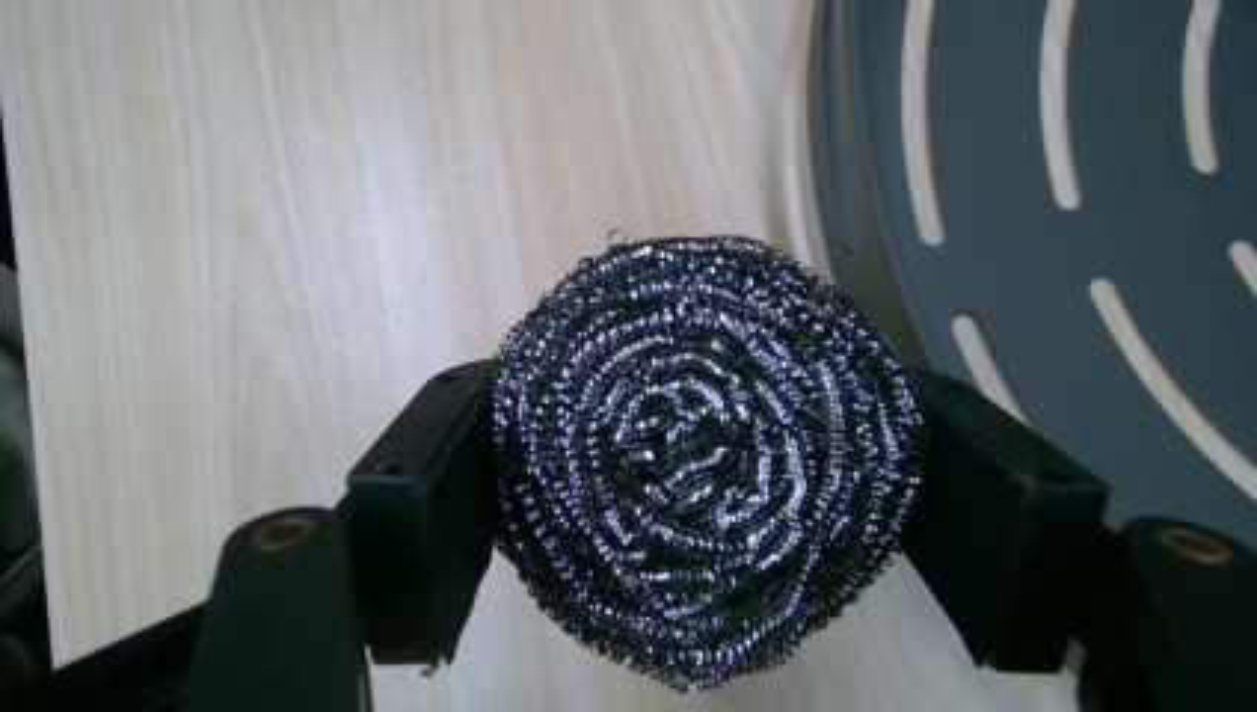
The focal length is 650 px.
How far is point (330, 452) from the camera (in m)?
0.182
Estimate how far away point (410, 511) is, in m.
0.064
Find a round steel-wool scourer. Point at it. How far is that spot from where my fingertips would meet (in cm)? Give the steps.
Where the fingertips would meet: at (678, 393), depth ≈ 11.2 cm
Round steel-wool scourer: at (710, 428), depth ≈ 7.5 cm
Forward = object depth - fingertip depth = 7.5 - 11.2 = -3.7 cm
Right of the fingertips ≈ 0.1 cm
Down from the fingertips ≈ 0.2 cm
Total distance = √(forward² + right² + down²) = √((-3.7)² + 0.1² + 0.2²) = 3.7 cm
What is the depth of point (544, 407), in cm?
8.0
